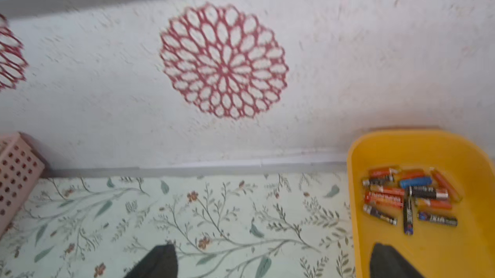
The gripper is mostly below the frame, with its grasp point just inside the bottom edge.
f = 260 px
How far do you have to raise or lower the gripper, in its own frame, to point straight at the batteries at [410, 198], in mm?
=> In the gripper frame, the vertical correction needed to align with the batteries at [410, 198] is 168 millimeters down.
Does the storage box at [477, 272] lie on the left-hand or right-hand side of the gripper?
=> Right, I think.
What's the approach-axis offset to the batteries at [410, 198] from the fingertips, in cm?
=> 20.9 centimeters from the fingertips.
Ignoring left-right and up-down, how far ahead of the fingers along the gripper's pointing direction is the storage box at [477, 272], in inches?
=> 5.1 inches more.
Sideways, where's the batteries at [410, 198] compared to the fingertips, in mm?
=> For the batteries at [410, 198]: 185 millimeters to the right.
